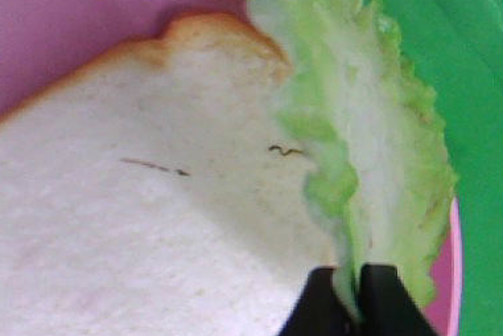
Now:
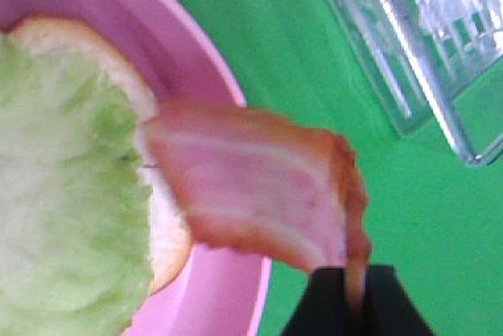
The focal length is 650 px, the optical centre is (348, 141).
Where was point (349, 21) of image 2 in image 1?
out of view
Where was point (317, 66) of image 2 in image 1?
[464, 15]
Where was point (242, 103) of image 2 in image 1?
hidden
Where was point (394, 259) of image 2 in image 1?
out of view
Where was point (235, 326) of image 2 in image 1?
[434, 308]
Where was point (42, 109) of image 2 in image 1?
[205, 112]
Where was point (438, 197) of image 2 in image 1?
out of view
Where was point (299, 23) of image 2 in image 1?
out of view
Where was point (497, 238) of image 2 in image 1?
out of view
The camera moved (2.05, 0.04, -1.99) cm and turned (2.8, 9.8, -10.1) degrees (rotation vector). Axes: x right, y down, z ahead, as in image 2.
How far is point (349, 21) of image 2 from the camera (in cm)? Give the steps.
Same point in image 1: out of view, so can't triangulate
Estimated depth ≈ 26.9 cm
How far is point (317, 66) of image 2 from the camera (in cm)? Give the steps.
Same point in image 1: (464, 15)
Lens distortion: small
Without the rotation = (464, 15) rotated by (-2.8, -9.8, 10.1) degrees = (369, 62)
Shift in x = 369 - 317 = 52 px
Pixels from centre = 369 - 348 = 21 px
Depth = (focal length * move right - pixels from centre * move ahead) / shift = (650 * 2.05 - 21 * (-1.99)) / 52 = (1332.5 - (-41.79)) / 52 = 1374.29 / 52 = 26.4 cm
